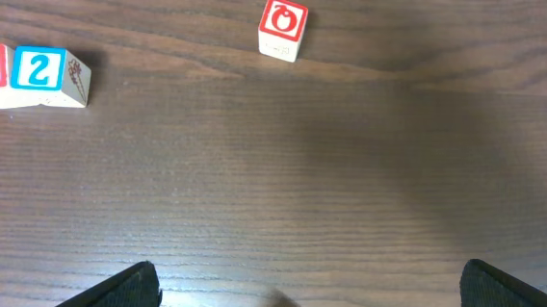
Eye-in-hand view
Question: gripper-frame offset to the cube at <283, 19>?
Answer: 1.7cm left, 7.8cm up, 17.4cm forward

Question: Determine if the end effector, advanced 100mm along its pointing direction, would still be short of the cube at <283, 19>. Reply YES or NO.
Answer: YES

